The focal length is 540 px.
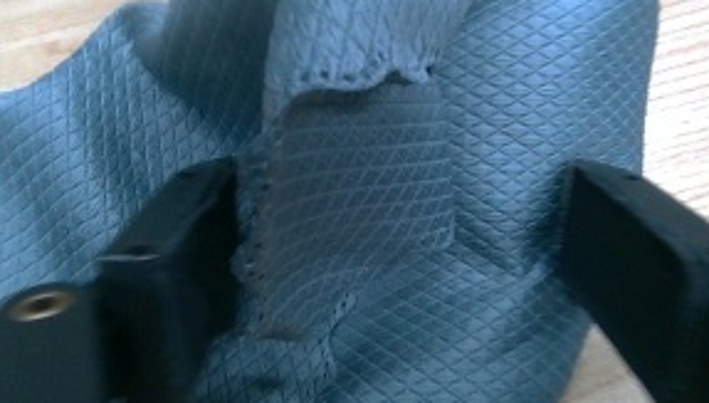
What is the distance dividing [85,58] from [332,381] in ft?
0.240

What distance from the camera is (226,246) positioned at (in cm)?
8.3

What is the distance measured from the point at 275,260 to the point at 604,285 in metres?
0.049

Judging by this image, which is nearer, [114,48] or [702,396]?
[702,396]

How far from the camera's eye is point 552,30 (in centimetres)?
8.7

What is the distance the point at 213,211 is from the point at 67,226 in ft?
0.100

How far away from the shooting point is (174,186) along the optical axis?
81 mm

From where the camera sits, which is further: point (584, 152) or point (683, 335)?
point (584, 152)

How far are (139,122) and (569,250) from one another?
7.7 centimetres

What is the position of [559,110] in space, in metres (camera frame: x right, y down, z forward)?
(0.034, -0.015, 0.088)

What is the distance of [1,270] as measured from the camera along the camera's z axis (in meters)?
0.089

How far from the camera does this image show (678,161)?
0.407 ft

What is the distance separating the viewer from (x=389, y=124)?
7.6cm

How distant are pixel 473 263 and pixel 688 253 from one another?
0.033 meters

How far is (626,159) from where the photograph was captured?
96 millimetres

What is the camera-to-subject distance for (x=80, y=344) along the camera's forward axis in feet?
0.185

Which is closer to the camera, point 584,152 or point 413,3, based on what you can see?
point 413,3

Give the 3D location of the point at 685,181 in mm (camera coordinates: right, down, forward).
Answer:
(76, -5, 122)

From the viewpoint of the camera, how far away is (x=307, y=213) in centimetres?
7.5

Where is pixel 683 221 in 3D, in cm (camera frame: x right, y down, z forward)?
(4.4, 0.3, 7.1)
